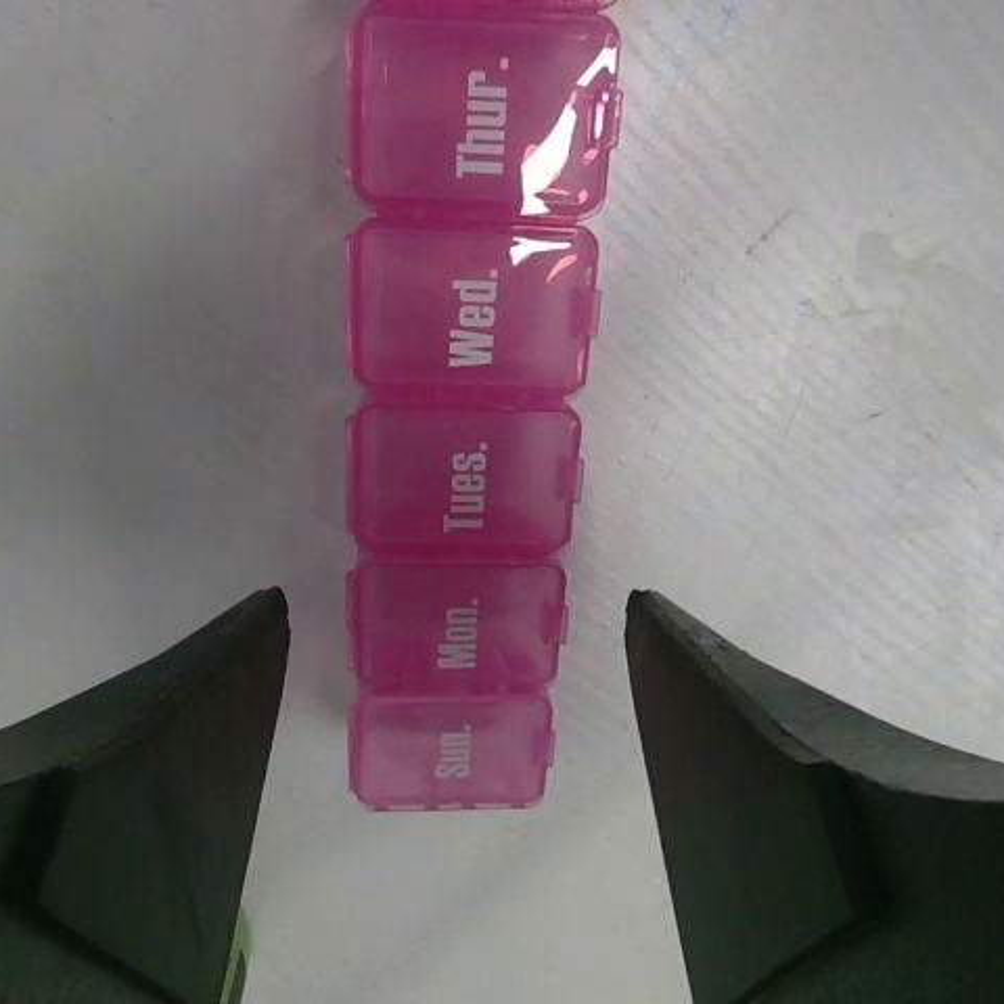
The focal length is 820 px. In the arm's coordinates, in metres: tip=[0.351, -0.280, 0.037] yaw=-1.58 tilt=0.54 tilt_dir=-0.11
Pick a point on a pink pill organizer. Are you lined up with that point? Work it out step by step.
Pink pill organizer: pixel (482, 99)
Spot straight below the gripper: (455, 609)
Error right in the image ≈ 0.004 m
Error up in the image ≈ 0.083 m
Image right, in the arm's axes = (cos(yaw), sin(yaw)) = (cos(-1.58), sin(-1.58)) = (-0.009, -1.000)
Image up, in the arm's axes = (-sin(yaw), cos(yaw)) = (1.000, -0.009)
Move = error right × image right + error up × image up = 0.004 × (-0.009, -1.000) + 0.083 × (1.000, -0.009) = (0.083, -0.005) m
Target = tip + move = (0.351, -0.280) + (0.083, -0.005) = (0.434, -0.285) m
Length of the move = √(0.083² + (-0.005)²) = 0.083 m
Lined up (within 0.02 m)? 0.083 ≥ 0.02, so no
